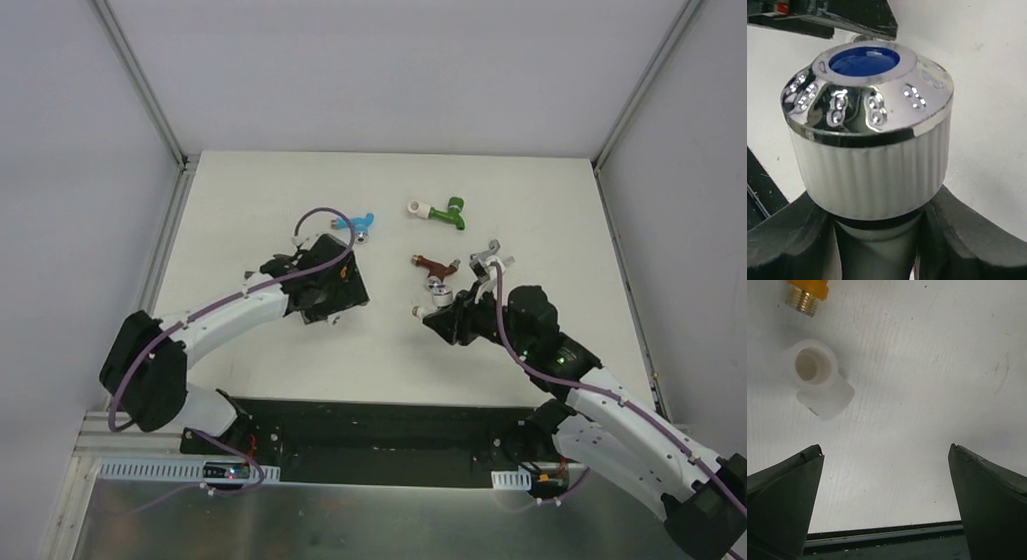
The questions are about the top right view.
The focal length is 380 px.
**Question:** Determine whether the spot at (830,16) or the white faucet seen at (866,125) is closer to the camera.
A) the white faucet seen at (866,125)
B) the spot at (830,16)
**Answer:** A

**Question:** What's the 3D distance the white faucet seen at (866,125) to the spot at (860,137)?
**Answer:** 0.003m

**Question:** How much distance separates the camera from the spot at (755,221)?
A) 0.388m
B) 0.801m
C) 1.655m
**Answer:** A

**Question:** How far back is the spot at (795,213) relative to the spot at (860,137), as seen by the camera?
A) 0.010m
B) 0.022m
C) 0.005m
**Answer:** B

